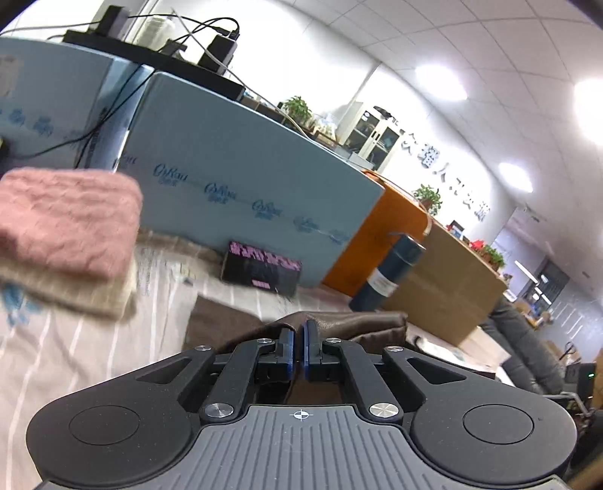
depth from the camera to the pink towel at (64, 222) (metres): 0.2
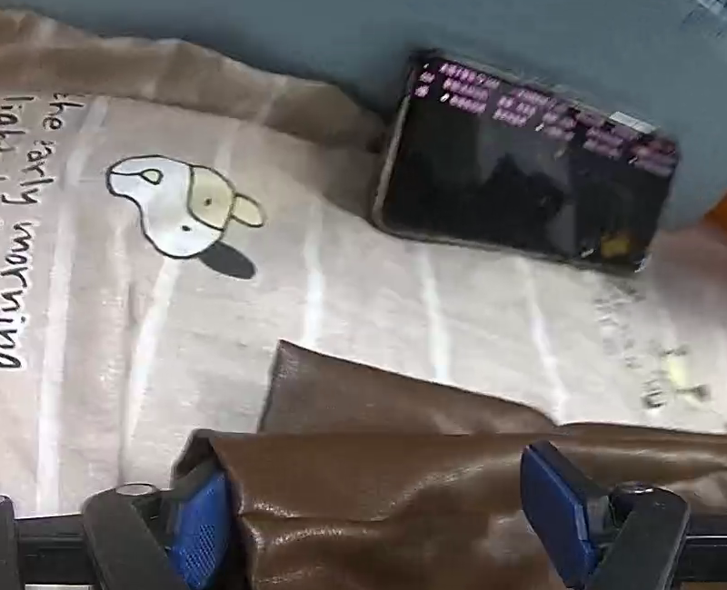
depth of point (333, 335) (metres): 0.2
